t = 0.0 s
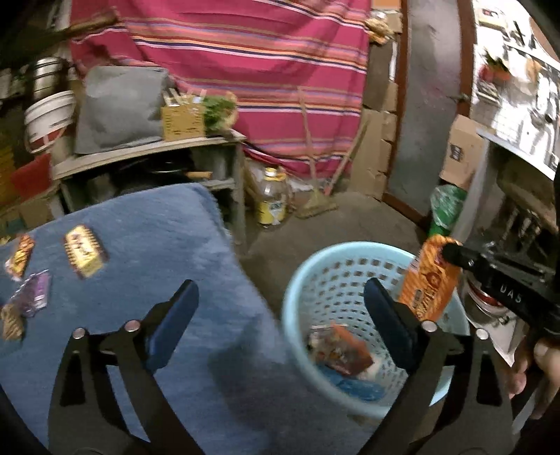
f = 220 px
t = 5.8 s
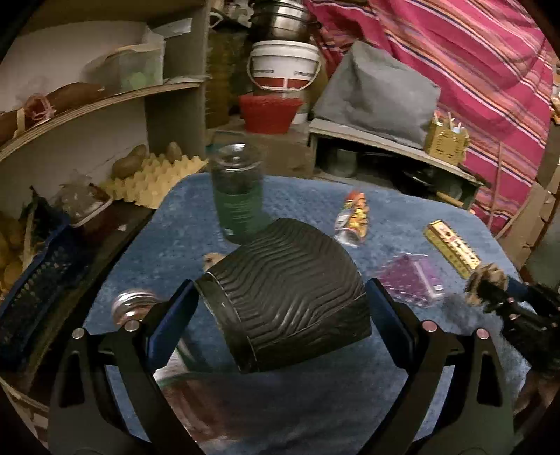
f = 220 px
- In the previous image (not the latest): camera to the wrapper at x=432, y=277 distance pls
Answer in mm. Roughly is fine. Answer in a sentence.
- From where the picture was taken, the wrapper at x=432, y=277 is about 173 mm away.
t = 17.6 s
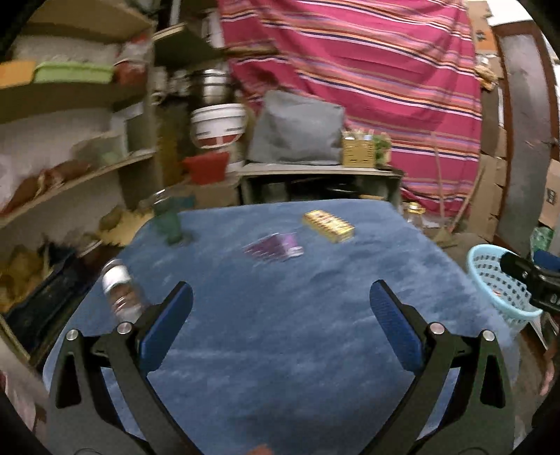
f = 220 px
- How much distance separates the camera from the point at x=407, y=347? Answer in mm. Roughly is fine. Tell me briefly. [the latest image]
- The point at x=407, y=347 is at a depth of 64 mm.
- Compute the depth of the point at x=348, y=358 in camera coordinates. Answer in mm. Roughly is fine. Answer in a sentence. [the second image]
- The distance between the lens and the point at x=348, y=358 is 169 mm.
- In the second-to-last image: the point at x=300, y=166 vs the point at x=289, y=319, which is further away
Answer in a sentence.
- Of the point at x=300, y=166 and the point at x=289, y=319, the one with the larger depth is the point at x=300, y=166.
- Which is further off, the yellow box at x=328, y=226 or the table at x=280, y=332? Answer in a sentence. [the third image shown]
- Comparing the yellow box at x=328, y=226 with the table at x=280, y=332, the object at greater depth is the yellow box.
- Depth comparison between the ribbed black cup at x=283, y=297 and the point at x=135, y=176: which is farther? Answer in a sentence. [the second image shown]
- Seen from the camera, of the ribbed black cup at x=283, y=297 and the point at x=135, y=176 the further one is the point at x=135, y=176.
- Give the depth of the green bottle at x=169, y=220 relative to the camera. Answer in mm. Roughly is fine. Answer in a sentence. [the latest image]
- From where the picture was taken, the green bottle at x=169, y=220 is about 413 mm away.
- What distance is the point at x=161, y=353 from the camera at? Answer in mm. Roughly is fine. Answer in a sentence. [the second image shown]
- The point at x=161, y=353 has a depth from the camera of 64 mm.
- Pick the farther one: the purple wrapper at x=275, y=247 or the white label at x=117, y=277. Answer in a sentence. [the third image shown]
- Between the purple wrapper at x=275, y=247 and the white label at x=117, y=277, the greater distance from the camera belongs to the purple wrapper.
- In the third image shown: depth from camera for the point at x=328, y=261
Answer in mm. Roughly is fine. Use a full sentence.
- The camera's distance to the point at x=328, y=261 comes out to 380 mm.
